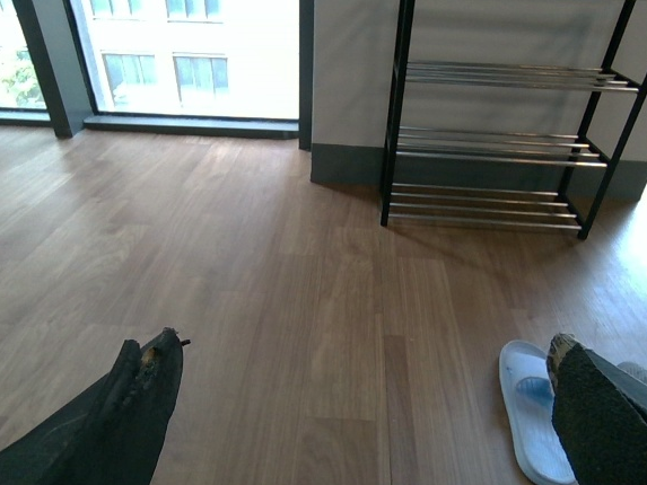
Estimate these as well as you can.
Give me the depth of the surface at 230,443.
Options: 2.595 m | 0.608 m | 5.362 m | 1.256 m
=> 0.608 m
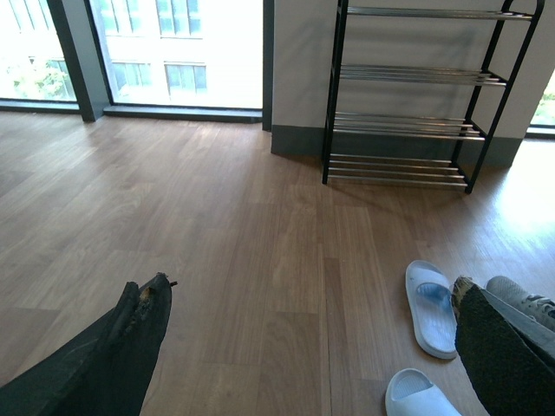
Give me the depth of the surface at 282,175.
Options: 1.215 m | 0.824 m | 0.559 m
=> 1.215 m
